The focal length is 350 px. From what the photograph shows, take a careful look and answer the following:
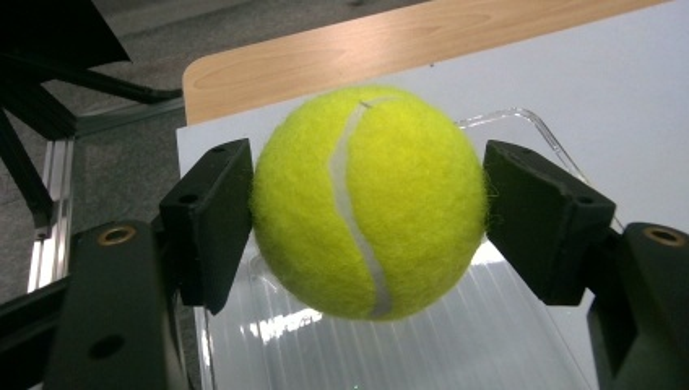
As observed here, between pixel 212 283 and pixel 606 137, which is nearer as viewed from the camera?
pixel 212 283

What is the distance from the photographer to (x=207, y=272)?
0.079m

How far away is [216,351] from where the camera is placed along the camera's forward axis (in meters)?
0.181

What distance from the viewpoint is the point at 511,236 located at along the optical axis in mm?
94

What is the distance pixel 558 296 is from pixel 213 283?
0.081 metres

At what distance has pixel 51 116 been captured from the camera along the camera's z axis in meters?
1.059

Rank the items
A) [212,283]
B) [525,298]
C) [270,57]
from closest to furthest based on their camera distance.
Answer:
[212,283]
[525,298]
[270,57]

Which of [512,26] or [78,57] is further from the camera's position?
[78,57]

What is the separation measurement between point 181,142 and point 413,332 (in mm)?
200

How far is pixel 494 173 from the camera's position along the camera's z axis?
0.101m

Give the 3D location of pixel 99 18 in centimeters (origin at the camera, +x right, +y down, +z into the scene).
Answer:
(-65.9, -47.7, 94.7)

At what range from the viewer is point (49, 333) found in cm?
6.5

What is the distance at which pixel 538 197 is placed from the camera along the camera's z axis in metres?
0.084

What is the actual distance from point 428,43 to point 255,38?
3.735 ft

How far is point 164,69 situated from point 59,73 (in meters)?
0.334

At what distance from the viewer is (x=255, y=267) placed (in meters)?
0.204

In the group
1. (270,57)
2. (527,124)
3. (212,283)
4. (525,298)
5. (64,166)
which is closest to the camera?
(212,283)

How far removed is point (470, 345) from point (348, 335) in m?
0.061

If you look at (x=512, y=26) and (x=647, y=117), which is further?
(x=512, y=26)

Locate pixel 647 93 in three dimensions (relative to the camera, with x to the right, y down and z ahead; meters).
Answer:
(0.221, -0.073, 0.252)

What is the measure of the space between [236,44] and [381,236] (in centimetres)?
137.9

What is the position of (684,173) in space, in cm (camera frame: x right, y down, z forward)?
(21.6, -1.3, 22.1)

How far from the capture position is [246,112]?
0.263 meters
